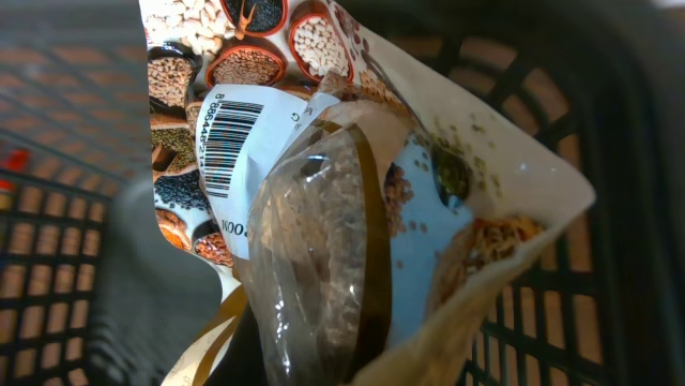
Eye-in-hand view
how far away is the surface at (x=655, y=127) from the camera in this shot Maybe 4.8 inches.
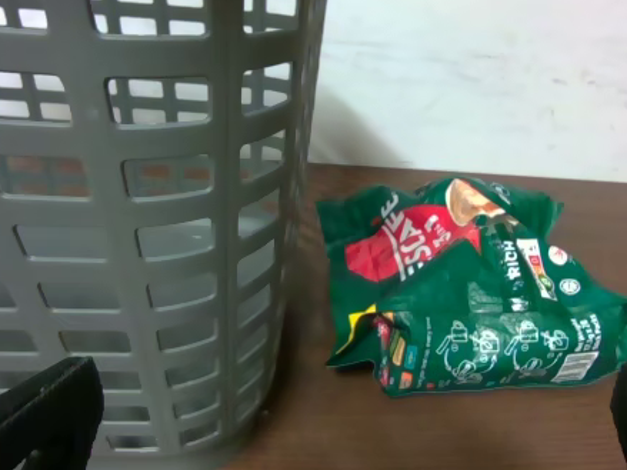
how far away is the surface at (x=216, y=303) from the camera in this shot Maybe 7.0 inches.
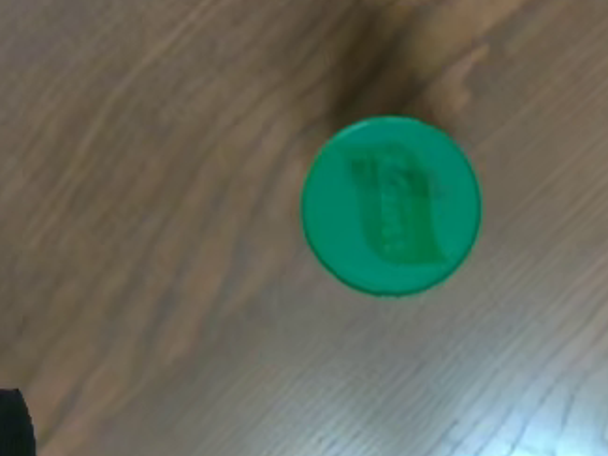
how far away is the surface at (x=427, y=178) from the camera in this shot Maybe 8.4 inches.
